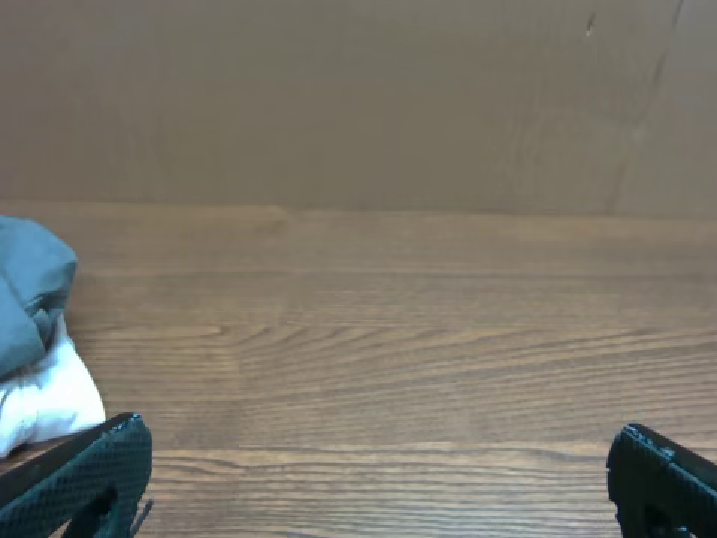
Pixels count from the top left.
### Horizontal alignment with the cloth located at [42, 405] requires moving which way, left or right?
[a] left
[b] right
a

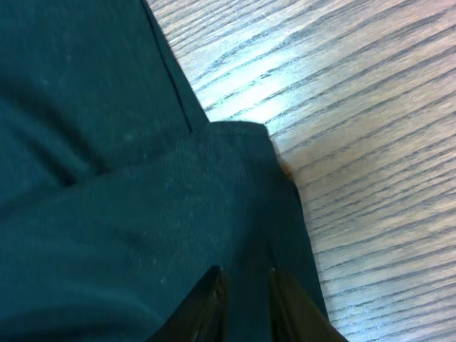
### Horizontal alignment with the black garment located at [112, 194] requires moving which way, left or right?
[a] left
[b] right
a

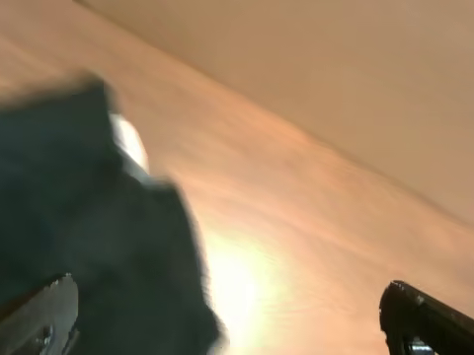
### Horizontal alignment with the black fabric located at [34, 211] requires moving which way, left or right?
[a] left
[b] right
a

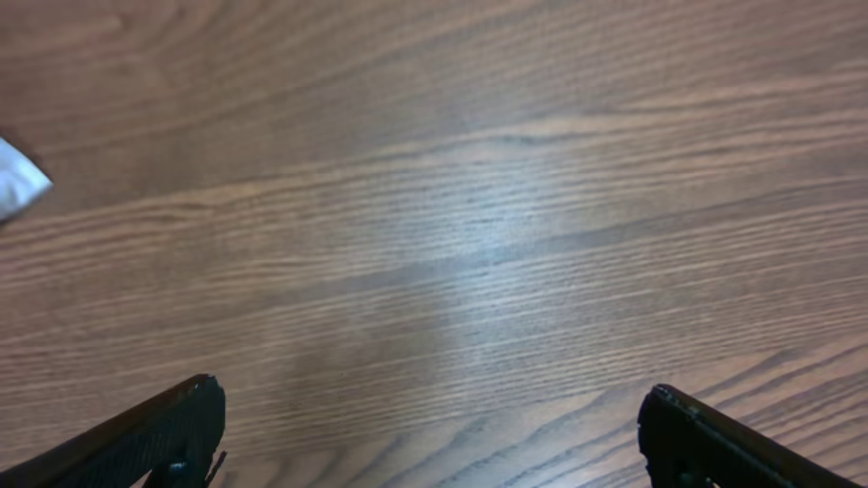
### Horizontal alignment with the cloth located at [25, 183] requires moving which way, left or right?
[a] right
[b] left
b

